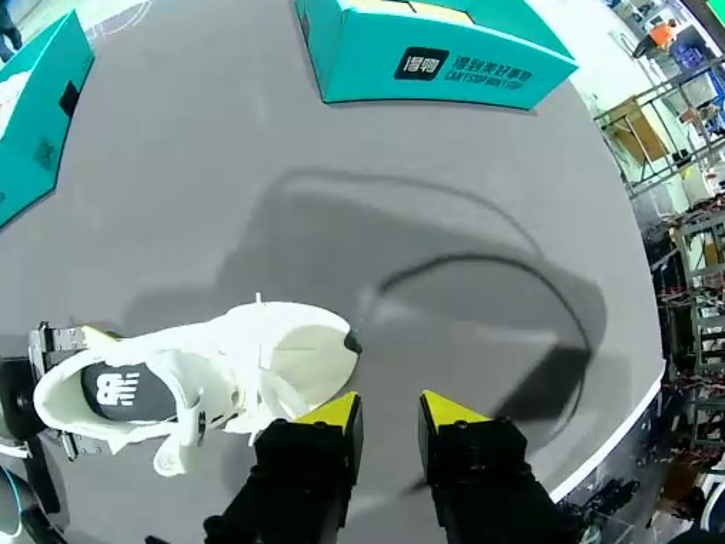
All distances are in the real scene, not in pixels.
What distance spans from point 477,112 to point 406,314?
32.4 centimetres

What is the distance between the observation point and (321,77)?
1.037ft

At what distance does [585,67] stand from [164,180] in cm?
371.2

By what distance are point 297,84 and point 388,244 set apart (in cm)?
24.3

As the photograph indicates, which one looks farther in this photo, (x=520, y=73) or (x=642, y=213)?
(x=642, y=213)

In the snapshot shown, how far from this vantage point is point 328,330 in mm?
237

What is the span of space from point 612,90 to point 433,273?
3.878 meters

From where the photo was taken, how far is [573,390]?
0.338 meters

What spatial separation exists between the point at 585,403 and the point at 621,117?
8.560ft

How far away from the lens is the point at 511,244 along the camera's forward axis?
35.3 centimetres

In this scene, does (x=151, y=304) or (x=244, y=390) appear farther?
(x=151, y=304)

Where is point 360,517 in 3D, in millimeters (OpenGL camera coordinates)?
(-9, -267, -250)

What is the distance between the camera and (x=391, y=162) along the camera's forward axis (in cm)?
33.7

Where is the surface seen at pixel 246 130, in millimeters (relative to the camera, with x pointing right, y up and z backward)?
(-138, 164, -307)

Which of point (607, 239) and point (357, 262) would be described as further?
point (607, 239)

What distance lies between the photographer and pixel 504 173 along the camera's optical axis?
0.375m

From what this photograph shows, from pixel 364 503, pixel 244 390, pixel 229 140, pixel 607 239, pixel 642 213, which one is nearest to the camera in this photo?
pixel 244 390

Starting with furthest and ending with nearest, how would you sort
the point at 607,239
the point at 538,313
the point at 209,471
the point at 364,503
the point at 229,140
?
the point at 607,239 > the point at 538,313 > the point at 229,140 > the point at 364,503 > the point at 209,471

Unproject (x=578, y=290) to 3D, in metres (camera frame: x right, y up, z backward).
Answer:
(0.324, -0.025, -0.370)

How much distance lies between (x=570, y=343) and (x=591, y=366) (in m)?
0.073

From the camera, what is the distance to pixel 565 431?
323 millimetres

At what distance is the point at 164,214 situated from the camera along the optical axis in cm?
27.1

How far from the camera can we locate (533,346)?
334mm
